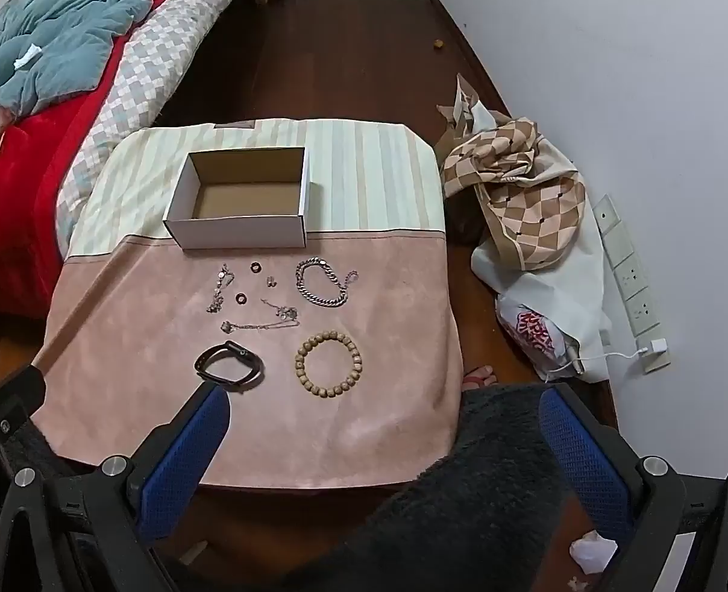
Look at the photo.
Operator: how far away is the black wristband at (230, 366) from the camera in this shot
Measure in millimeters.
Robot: 411 mm
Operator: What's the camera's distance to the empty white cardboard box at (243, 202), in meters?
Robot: 0.504 m
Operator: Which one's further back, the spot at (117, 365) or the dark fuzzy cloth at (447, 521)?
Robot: the spot at (117, 365)
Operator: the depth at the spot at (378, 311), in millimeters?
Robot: 452 mm
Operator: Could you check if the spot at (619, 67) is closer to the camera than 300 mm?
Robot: no
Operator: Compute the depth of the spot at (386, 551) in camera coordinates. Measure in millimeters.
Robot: 279 mm
